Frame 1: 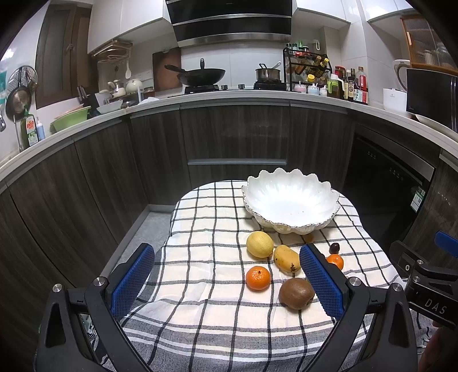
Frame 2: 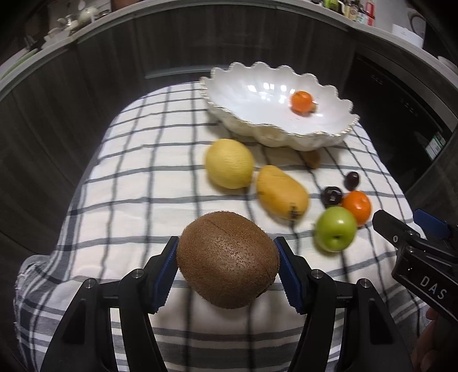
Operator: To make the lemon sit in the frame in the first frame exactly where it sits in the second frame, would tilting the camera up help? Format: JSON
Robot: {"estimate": "no"}
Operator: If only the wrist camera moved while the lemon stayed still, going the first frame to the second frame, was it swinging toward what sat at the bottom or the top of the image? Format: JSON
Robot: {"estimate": "the bottom"}
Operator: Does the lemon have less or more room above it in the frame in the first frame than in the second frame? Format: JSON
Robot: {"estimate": "more"}
